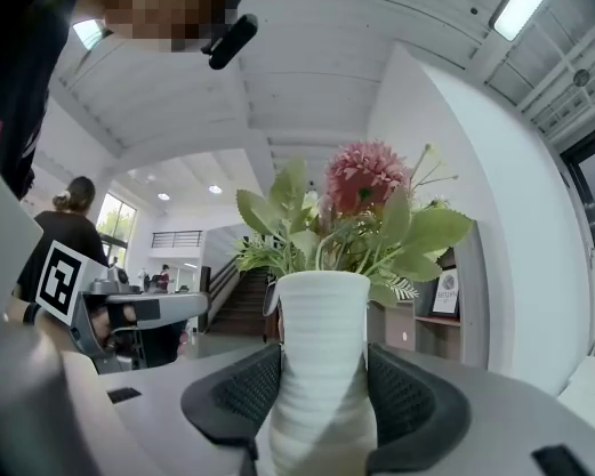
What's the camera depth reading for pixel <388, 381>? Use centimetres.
5.9

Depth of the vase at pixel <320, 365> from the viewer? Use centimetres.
7.8

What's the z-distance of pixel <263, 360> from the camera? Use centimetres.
7.4

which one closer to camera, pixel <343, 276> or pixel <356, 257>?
pixel <343, 276>

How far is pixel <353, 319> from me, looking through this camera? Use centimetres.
8.5

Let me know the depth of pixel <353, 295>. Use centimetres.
8.7

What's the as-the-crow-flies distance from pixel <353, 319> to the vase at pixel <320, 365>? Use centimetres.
3.2

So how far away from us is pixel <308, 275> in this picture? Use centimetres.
8.9

